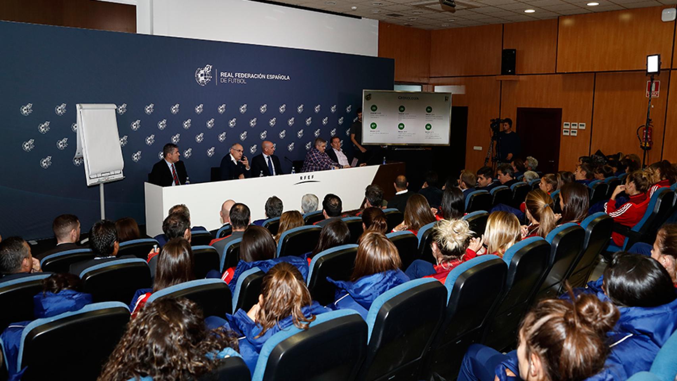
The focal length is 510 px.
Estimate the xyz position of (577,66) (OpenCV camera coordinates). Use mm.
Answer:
(4854, -2518, 10258)

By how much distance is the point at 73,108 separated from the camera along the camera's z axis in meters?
6.84

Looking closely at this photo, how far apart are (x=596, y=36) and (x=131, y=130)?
877cm

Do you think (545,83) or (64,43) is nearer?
(64,43)

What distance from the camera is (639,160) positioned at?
331 inches

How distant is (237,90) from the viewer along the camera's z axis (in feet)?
28.7

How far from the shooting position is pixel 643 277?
2.04m

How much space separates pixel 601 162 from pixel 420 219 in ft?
19.0

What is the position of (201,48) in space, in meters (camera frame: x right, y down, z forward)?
(-2.20, -2.29, 8.13)

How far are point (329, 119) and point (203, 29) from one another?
3.14 m

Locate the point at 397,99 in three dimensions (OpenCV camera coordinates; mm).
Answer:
(1210, -1883, 10445)

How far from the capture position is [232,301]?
8.91 feet

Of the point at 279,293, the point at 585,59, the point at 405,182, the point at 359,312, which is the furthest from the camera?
the point at 585,59

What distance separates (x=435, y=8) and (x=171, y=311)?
30.1 ft

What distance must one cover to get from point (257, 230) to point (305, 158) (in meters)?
6.29

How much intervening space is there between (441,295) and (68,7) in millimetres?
7584

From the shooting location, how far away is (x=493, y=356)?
242 cm

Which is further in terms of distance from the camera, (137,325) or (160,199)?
(160,199)

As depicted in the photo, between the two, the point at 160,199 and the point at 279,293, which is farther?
the point at 160,199

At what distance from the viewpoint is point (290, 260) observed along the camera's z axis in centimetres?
313

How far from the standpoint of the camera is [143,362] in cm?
155

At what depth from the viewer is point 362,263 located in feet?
8.69

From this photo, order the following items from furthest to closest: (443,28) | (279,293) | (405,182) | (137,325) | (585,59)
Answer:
(443,28)
(585,59)
(405,182)
(279,293)
(137,325)
